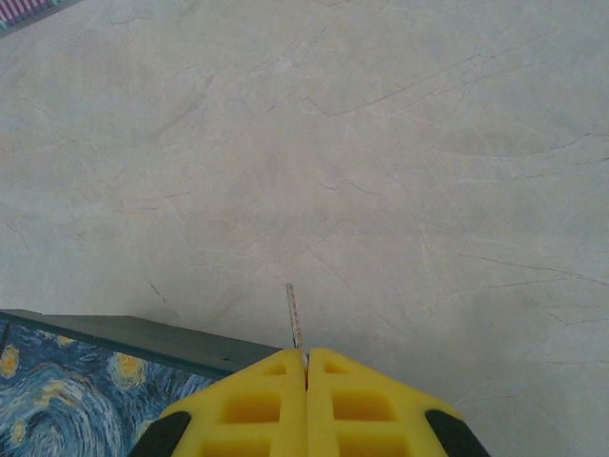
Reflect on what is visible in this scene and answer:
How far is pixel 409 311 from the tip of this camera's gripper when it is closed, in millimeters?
79

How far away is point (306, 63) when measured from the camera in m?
0.209

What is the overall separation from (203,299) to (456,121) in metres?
0.156

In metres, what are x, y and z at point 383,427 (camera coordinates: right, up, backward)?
(0.013, -0.032, -0.060)

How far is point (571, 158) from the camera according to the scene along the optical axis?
0.468 feet

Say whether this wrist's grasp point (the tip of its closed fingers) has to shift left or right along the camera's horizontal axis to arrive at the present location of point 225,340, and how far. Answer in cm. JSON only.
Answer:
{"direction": "left", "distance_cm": 3.8}

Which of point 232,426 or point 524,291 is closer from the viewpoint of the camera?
point 232,426

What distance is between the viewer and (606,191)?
0.444 feet

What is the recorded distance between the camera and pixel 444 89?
17.1 centimetres

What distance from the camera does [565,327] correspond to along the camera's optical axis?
0.435 feet

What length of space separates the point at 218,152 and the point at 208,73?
0.060 m

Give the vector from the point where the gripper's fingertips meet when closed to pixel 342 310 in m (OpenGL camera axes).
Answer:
(0.018, -0.002, -0.078)

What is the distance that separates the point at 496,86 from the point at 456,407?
5.29 inches

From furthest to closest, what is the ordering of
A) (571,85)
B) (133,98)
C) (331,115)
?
(133,98) > (331,115) > (571,85)

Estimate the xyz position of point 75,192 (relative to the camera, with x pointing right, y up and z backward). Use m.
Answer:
(-0.171, 0.028, -0.283)

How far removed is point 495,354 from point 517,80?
0.113 metres

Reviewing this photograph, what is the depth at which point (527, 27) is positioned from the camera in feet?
0.525

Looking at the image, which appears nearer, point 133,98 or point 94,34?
point 133,98

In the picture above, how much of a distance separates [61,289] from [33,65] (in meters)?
0.237

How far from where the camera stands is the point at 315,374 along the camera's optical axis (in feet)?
0.252

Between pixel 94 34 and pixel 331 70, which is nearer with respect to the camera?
pixel 331 70

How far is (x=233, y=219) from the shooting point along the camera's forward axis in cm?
20.9

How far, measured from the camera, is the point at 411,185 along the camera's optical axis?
0.168 meters

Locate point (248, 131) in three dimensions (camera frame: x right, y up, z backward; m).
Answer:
(-0.030, 0.057, -0.218)

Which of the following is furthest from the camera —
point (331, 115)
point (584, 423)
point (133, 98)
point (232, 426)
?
point (133, 98)

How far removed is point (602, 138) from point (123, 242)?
0.258 meters

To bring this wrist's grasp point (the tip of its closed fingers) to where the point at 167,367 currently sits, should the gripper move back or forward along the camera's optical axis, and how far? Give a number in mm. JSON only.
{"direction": "forward", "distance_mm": 32}
